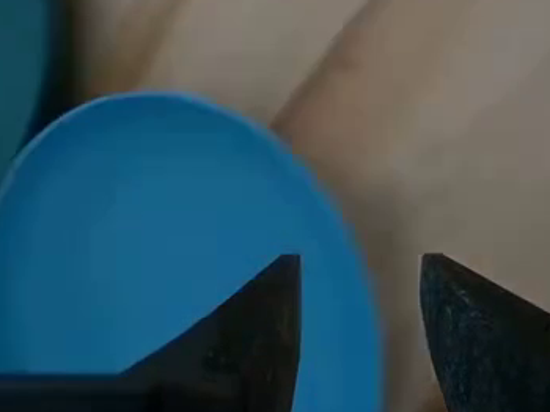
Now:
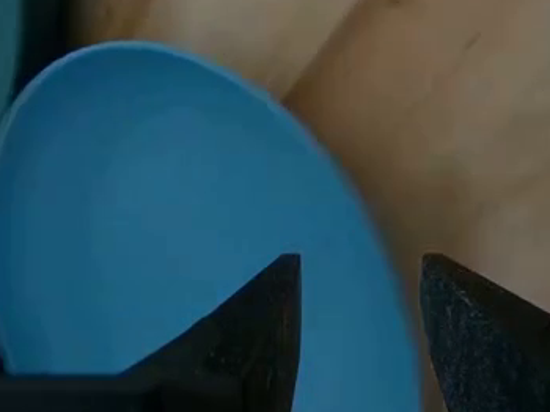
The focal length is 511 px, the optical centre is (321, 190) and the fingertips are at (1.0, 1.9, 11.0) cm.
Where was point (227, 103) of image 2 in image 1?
[222, 135]
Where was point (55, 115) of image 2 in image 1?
[67, 149]
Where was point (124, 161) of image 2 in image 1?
[125, 188]
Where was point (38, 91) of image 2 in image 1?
[52, 134]
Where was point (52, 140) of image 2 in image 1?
[60, 173]
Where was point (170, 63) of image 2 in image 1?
[178, 103]
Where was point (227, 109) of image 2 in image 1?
[222, 140]
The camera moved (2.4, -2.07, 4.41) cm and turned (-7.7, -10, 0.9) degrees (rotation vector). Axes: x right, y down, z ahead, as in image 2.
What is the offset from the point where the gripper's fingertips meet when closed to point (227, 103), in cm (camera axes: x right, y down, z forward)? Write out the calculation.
Match in image 1: (222, 135)
Lens distortion: small
Without the rotation = (222, 135) rotated by (7.7, 10, -0.9) degrees = (310, 67)
Parallax in x = 310 - 227 = 83 px
Pixels from centre = 310 - 321 = -11 px
Depth = (focal length × move right - pixels from centre × move ahead) / parallax = (511 × 2.4 - (-11) × 4.41) / 83 = (1226.4 - (-48.51)) / 83 = 1274.91 / 83 = 15.4 cm
Right of the camera = (x - centre x) × depth / focal length = (227 - 321) × 15.4 / 511 = -2.8 cm
Down from the camera = (y - centre y) × depth / focal length = (103 - 190) × 15.4 / 511 = -2.6 cm
From the fingertips = (right, down, depth) - fingertips = (-2.8, -2.6, 15.4) - (1.0, 1.9, 11.0) = (-3.8, -4.5, 4.4) cm
Between the fingers? no
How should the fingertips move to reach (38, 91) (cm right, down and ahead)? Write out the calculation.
Match in image 1: (52, 134)
Lens distortion: small
Without the rotation = (52, 134) rotated by (7.7, 10, -0.9) degrees = (152, 73)
Parallax in x = 152 - 38 = 114 px
Pixels from centre = 152 - 321 = -169 px
Depth = (focal length × move right - pixels from centre × move ahead) / parallax = (511 × 2.4 - (-169) × 4.41) / 114 = (1226.4 - (-745.29)) / 114 = 1971.69 / 114 = 17.3 cm
Right of the camera = (x - centre x) × depth / focal length = (38 - 321) × 17.3 / 511 = -9.6 cm
Down from the camera = (y - centre y) × depth / focal length = (91 - 190) × 17.3 / 511 = -3.4 cm
From the fingertips = (right, down, depth) - fingertips = (-9.6, -3.4, 17.3) - (1.0, 1.9, 11.0) = (-10.6, -5.3, 6.3) cm
Between the fingers? no
